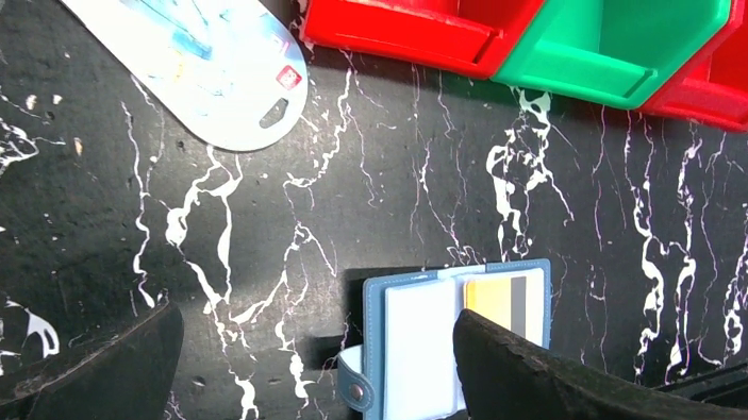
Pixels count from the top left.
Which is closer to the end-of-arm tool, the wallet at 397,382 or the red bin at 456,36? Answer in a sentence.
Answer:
Checking the wallet against the red bin at 456,36, the one nearer my gripper is the wallet.
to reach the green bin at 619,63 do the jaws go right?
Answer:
Yes.
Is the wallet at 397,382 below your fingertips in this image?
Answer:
Yes.
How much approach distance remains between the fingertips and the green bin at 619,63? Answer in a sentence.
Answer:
The approach depth from the fingertips to the green bin at 619,63 is about 19.6 cm.
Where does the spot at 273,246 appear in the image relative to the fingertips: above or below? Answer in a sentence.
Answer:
In the image, the spot at 273,246 is above the fingertips.
